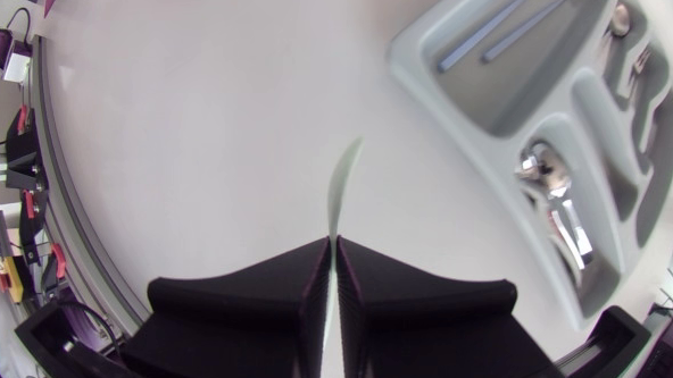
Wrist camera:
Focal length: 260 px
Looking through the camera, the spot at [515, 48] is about 0.14 metres away.
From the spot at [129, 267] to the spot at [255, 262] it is 0.15 metres.
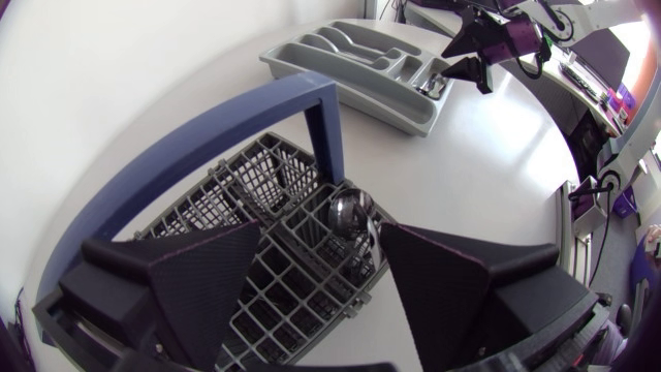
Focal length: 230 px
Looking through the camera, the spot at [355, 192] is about 0.13 metres away.
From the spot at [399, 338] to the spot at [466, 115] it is 0.41 metres.
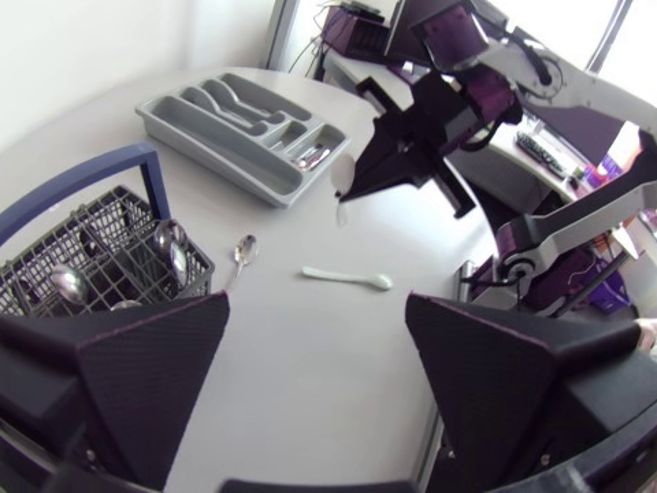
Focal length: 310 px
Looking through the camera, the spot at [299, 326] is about 0.37 metres away.
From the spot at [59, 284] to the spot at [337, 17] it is 1.41 metres.
